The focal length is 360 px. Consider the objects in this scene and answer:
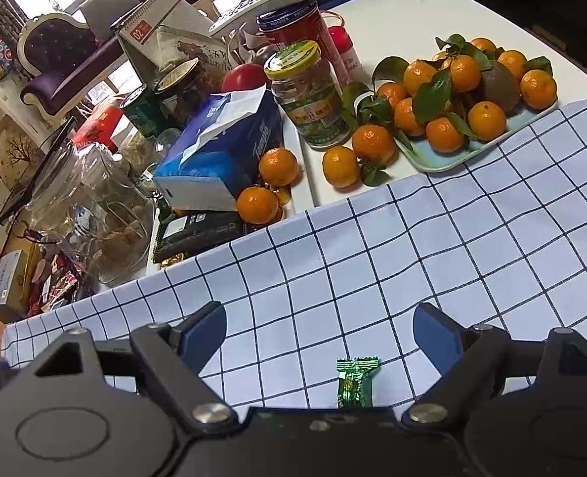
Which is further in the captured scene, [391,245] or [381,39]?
[381,39]

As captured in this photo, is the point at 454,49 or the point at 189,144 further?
the point at 189,144

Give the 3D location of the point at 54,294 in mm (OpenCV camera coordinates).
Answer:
(-377, 93, 487)

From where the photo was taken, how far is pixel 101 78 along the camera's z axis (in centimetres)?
198.4

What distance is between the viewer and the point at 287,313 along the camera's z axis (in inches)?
13.34

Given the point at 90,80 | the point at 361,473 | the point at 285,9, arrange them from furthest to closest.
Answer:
the point at 90,80, the point at 285,9, the point at 361,473

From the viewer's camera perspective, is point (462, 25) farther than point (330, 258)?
Yes

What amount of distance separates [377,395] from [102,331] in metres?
0.342

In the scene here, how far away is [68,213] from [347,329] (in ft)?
1.104

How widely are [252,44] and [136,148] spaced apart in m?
0.278

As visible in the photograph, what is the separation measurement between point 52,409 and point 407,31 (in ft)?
2.134

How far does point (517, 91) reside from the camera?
0.311m

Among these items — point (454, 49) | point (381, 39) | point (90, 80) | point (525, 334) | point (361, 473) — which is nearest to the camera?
point (361, 473)

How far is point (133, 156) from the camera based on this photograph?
1.863ft

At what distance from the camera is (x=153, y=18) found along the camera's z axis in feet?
1.804

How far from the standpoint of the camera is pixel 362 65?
517 mm

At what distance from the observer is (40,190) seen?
0.348 m

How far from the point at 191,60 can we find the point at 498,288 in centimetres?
50.7

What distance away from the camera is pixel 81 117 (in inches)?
90.25

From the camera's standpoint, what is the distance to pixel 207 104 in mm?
465

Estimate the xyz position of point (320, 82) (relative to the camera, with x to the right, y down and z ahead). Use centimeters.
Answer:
(2.7, -16.6, 36.9)

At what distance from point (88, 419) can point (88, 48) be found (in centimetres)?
286.0

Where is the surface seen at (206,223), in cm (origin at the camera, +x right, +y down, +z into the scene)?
(-10.2, -1.7, 42.5)
